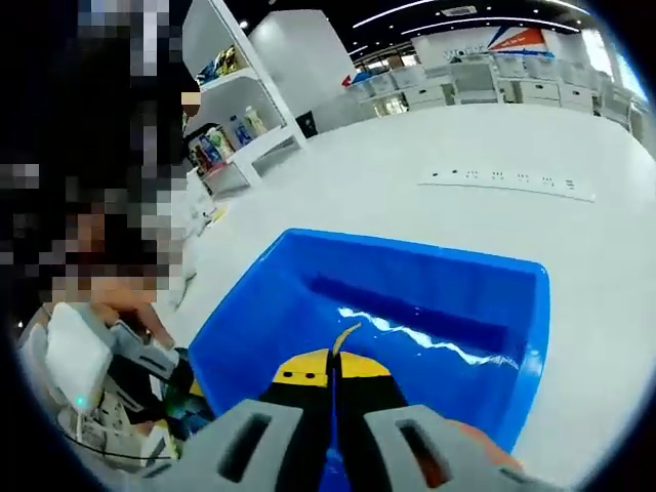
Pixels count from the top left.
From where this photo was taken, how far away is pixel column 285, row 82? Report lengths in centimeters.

209cm, roughly.

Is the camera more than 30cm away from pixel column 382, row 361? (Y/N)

N

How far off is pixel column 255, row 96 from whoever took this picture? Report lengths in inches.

About 33in from the camera.

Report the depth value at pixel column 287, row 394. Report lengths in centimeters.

7cm.

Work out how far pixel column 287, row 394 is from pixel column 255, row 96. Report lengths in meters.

Around 1.18m.

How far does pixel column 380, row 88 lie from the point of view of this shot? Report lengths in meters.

Approximately 1.85m.

